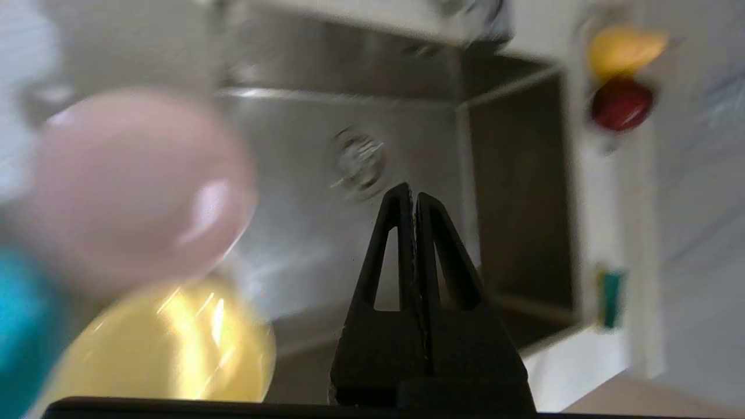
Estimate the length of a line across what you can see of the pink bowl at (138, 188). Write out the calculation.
Physical span ~ 13.0 cm
Opposite edges: (115, 91), (160, 280)
Span in pixels = sqrt((160 - 115)**2 + (280 - 91)**2) = 194 px
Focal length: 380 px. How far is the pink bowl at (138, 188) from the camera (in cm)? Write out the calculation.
Distance from the camera = focal length * physical span / span in pixels = 380 * 13.0 / 194 = 25.5 cm
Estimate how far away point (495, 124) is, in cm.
68.9
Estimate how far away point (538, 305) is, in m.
0.643
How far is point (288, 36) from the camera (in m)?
0.383
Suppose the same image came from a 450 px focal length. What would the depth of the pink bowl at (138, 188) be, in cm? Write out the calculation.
Distance from the camera = focal length * physical span / span in pixels = 450 * 13.0 / 194 = 30.2 cm
